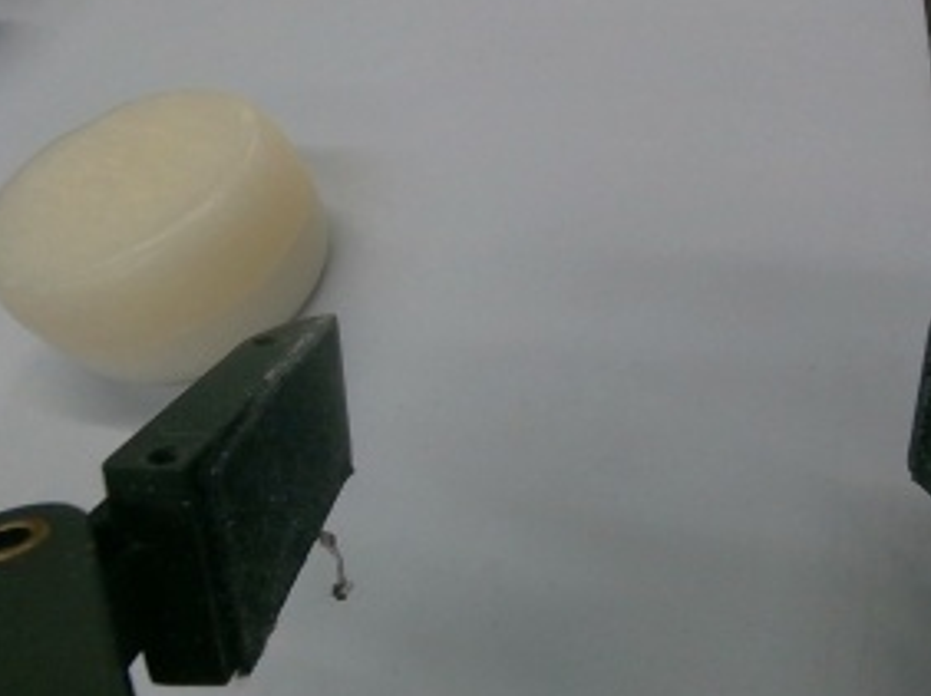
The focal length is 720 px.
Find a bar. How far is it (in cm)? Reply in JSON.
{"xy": [153, 232], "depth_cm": 13.3}
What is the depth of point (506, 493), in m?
0.13
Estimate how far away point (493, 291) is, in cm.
15.7
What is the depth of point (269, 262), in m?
0.14
